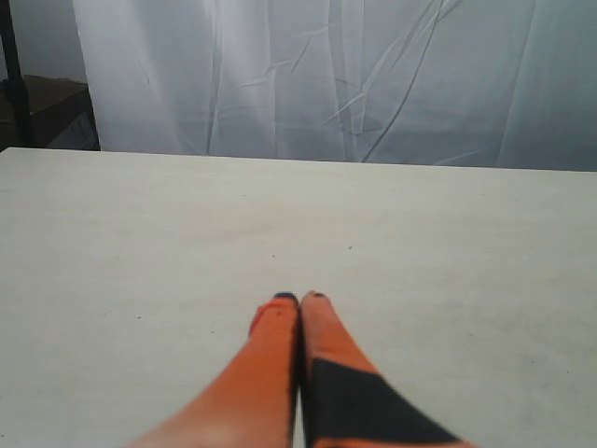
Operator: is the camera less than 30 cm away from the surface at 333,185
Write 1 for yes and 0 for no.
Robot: 0
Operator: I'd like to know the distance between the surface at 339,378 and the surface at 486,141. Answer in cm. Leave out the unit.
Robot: 83.0
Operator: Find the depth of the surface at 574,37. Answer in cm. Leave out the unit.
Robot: 73.5
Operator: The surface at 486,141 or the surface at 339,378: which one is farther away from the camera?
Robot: surface at 486,141
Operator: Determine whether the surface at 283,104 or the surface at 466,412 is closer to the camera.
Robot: surface at 466,412
